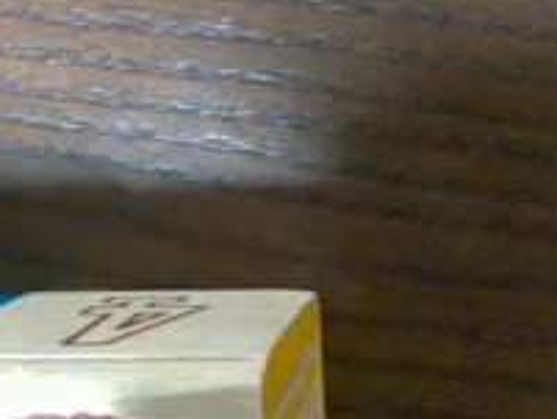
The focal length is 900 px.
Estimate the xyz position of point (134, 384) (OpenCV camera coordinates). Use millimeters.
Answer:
(-11, 14, 70)

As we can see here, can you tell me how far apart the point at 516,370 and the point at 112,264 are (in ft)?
0.144

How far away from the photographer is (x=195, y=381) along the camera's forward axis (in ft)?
0.228

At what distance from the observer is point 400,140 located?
9.0cm

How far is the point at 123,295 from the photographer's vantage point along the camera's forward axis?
0.095 meters

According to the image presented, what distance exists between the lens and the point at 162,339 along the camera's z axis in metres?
0.077

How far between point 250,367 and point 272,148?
0.029 meters

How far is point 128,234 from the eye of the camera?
96 mm

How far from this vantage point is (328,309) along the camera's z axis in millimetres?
93

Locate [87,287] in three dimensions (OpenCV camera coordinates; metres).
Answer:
(-0.020, 0.008, 0.098)

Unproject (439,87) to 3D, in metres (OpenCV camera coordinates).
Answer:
(0.016, -0.012, 0.088)

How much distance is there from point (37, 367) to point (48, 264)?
2.8 centimetres

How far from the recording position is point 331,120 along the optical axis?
0.298 feet

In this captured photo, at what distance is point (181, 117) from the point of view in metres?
0.094

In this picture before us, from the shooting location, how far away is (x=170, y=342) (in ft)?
0.249
